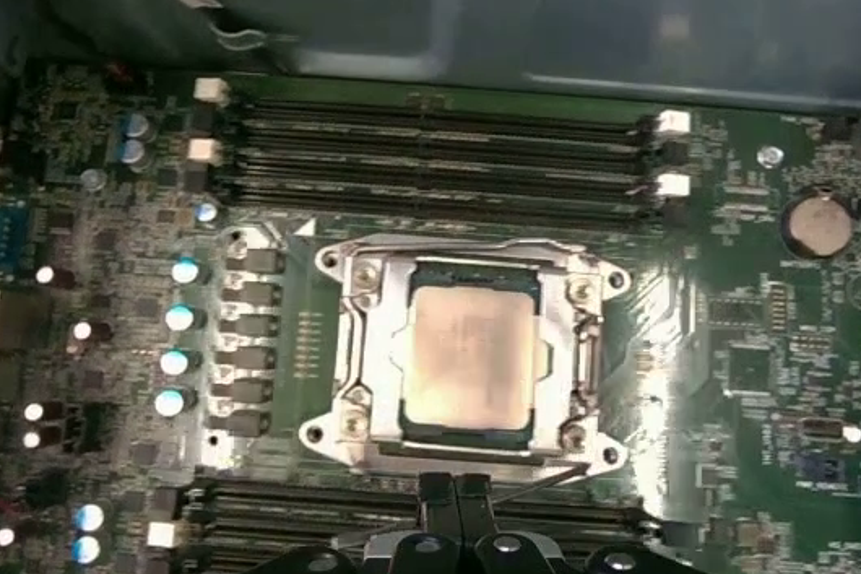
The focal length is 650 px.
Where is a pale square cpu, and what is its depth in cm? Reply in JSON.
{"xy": [465, 363], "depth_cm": 20.0}
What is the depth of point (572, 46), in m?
0.192
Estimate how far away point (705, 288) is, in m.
0.212
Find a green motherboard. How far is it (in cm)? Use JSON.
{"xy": [741, 347], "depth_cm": 21.0}
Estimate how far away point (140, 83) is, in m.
0.220
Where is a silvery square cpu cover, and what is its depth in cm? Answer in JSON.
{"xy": [354, 347], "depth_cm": 20.4}
